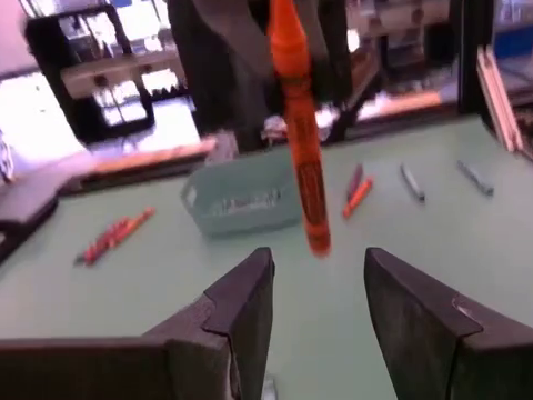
Operator: gripper left or right of the orange crayon at <366, 185>?
Robot: Left
Operator: Does the grey crayon at <483, 185> need moving right or left to be centred horizontally in the frame?
Robot: Left
